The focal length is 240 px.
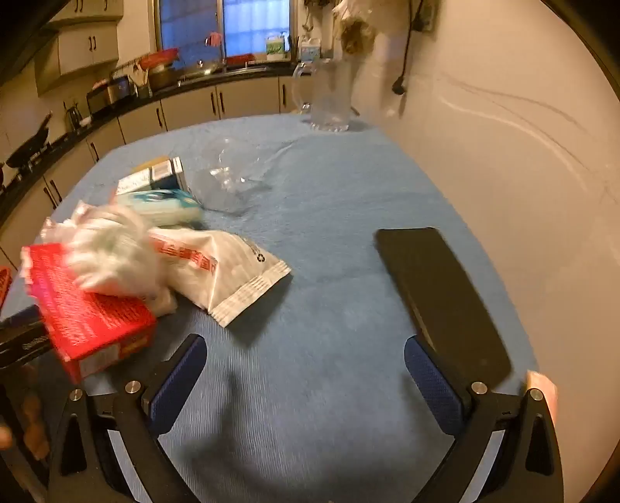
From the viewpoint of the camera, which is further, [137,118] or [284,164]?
[137,118]

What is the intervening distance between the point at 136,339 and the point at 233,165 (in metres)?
0.290

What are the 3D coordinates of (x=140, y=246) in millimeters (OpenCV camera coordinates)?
(-110, -14, 132)

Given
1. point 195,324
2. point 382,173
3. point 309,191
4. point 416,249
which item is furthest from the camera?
point 382,173

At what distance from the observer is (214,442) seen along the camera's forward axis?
0.115 metres

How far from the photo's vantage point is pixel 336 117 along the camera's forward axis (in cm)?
42.1

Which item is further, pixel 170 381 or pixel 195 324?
pixel 195 324

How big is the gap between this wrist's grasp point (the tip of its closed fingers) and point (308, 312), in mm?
51

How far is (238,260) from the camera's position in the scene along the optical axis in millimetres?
160

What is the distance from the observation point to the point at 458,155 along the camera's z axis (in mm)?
380

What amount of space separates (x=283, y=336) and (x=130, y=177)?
0.781 feet

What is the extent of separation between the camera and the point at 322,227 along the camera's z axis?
0.796ft

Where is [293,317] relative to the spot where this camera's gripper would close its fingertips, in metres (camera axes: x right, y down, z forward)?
(-0.011, 0.001, 0.049)

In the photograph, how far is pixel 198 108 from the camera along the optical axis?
1.106 m

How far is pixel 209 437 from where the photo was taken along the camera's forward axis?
11.7 centimetres

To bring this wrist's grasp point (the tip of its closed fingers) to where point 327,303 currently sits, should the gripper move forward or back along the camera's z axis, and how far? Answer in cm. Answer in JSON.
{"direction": "forward", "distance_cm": 5.7}

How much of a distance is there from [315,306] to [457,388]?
0.131 meters

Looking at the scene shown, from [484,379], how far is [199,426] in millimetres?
211

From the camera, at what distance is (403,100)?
0.520 metres

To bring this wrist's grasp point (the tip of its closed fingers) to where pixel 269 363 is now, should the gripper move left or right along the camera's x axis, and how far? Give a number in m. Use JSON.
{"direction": "left", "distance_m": 0.026}

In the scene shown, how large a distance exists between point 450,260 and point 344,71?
398 millimetres

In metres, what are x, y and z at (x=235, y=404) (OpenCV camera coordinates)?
(-0.047, 0.091, 0.134)

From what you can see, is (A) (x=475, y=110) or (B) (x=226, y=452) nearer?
(B) (x=226, y=452)

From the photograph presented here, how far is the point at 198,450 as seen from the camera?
0.358ft

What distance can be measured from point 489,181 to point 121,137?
6.161 ft

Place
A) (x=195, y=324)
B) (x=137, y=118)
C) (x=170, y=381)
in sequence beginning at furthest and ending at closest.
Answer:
(x=137, y=118) → (x=195, y=324) → (x=170, y=381)

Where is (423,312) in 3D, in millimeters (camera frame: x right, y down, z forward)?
(94, 36, 171)
